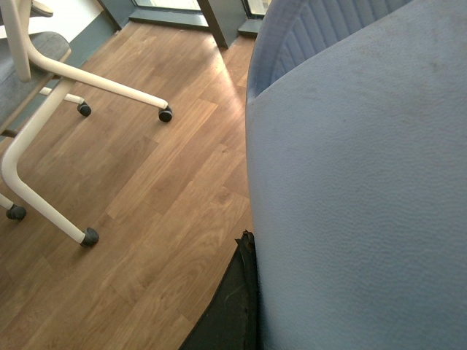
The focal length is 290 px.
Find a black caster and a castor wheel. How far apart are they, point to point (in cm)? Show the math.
Black caster: pixel (91, 238), depth ≈ 81.4 cm
Castor wheel: pixel (166, 113), depth ≈ 96.0 cm
Difference in the image plane ≈ 42.4 cm
Depth difference = 96.0 - 81.4 = 14.6 cm
Straight-line distance = √(difference in the image plane² + depth difference²) = √(42.4² + 14.6²) = 44.8 cm
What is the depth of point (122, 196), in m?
0.893
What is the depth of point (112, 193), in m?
0.914
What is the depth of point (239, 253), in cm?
6.8
